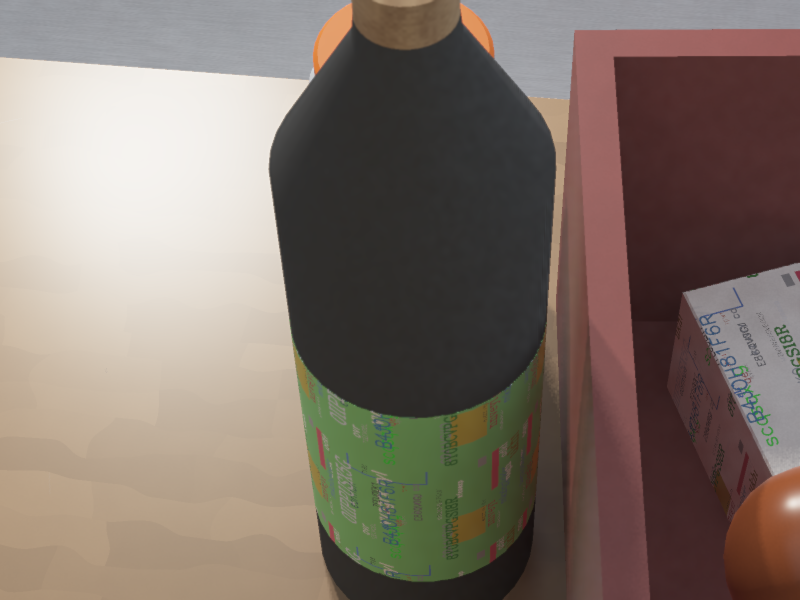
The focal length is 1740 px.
Find the distance between the surface at <503, 552> and the camera. Report lengths in millimetres. Just the number.
667
Find the distance between the surface at <753, 441> and the camera. Report lengths in millimetres. Just the number.
658
Find the distance between the surface at <288, 54> and the camera. Report lengths in millimetres. Just the number.
2116
Find the distance between the surface at <710, 388> and the camera. Report lengths in millimetres. Just the number.
693
Find the distance between the surface at <379, 104> and the camera. Report lengths in millimetres. Just the number.
485
